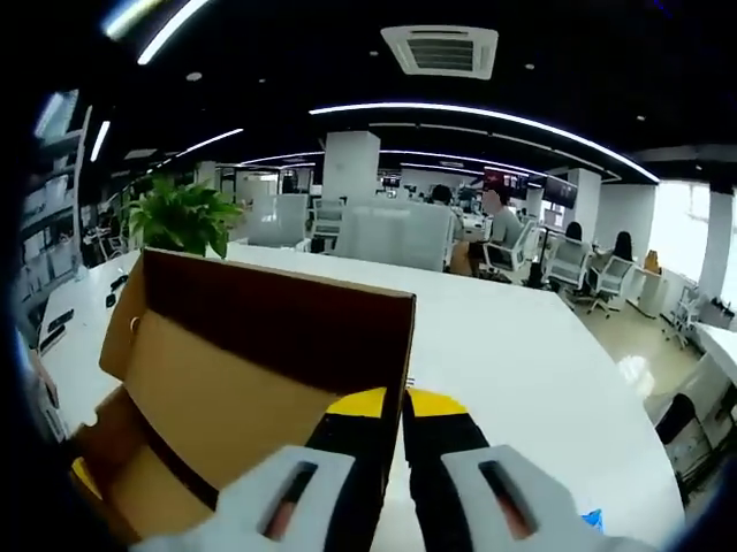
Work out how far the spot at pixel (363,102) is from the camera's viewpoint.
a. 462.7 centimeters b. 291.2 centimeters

b.

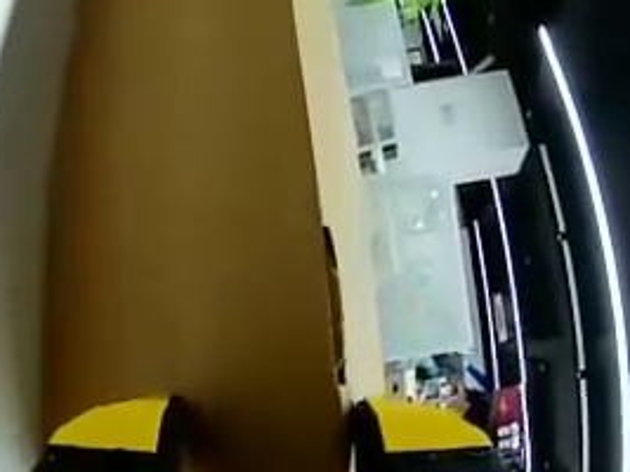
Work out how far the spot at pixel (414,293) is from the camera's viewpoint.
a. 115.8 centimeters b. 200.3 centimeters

a.

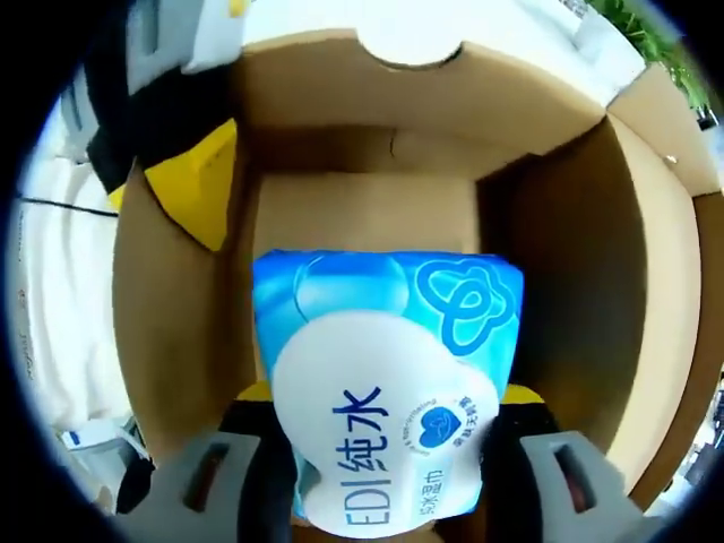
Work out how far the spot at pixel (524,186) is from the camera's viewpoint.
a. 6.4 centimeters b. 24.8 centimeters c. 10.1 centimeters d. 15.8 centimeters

c.

